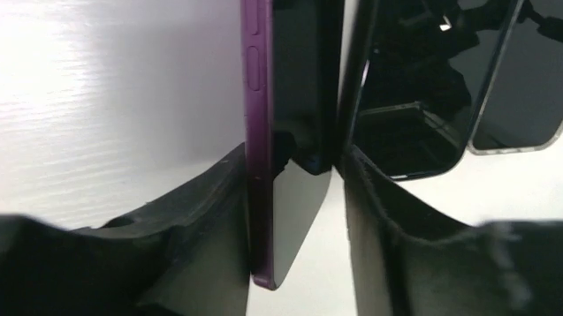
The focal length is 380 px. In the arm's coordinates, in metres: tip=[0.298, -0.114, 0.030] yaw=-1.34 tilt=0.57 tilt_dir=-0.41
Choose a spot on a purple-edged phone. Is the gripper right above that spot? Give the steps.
Purple-edged phone: pixel (257, 69)
Going straight down, the gripper lands at: (301, 150)
Offset right in the picture ≈ -0.022 m
Offset up in the picture ≈ 0.047 m
Picture right, in the arm's axes = (cos(yaw), sin(yaw)) = (cos(-1.34), sin(-1.34)) = (0.229, -0.973)
Picture up, in the arm's axes = (-sin(yaw), cos(yaw)) = (0.973, 0.229)
Move = offset right * picture right + offset up * picture up = -0.022 * (0.229, -0.973) + 0.047 * (0.973, 0.229) = (0.041, 0.032) m
Goal = tip + move = (0.298, -0.114) + (0.041, 0.032) = (0.339, -0.082) m
Length of the move = sqrt(0.041^2 + 0.032^2) = 0.052 m
Lined up (within 0.02 m)? 0.052 >= 0.02, so no
